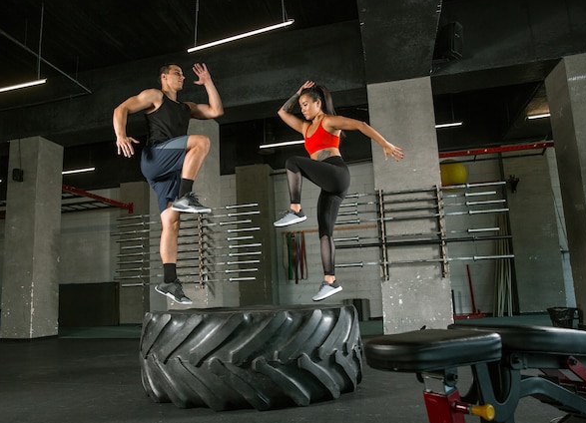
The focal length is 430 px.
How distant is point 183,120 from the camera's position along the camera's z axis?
8.58 feet

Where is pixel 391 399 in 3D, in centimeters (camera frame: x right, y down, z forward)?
(48, 91, 208)

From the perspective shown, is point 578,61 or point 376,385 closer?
point 376,385

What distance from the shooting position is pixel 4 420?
1.92 meters

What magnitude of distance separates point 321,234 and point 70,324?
9.12 m

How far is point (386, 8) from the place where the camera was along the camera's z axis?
423 cm

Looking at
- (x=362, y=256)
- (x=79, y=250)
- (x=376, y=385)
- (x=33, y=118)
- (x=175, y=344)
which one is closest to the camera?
(x=175, y=344)

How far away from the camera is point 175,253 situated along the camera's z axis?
2.63 metres

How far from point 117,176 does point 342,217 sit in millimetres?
5544

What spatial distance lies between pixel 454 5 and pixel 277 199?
18.5ft

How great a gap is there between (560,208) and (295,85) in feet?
20.3

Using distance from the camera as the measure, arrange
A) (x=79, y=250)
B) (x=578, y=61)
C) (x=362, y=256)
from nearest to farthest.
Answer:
(x=578, y=61), (x=362, y=256), (x=79, y=250)

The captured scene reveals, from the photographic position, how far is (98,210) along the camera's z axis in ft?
36.2

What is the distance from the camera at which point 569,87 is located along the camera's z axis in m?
4.97

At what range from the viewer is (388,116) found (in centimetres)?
537

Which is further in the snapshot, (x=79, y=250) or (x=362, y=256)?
(x=79, y=250)

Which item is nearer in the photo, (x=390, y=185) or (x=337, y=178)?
(x=337, y=178)

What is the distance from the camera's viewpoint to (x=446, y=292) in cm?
487

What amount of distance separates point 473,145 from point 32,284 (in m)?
8.14

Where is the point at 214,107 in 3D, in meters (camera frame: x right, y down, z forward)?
(-0.49, -0.65, 2.72)

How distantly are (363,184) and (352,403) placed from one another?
7.55 m

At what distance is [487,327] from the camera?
4.18ft

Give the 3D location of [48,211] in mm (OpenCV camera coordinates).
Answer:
(-3991, -7, 7079)
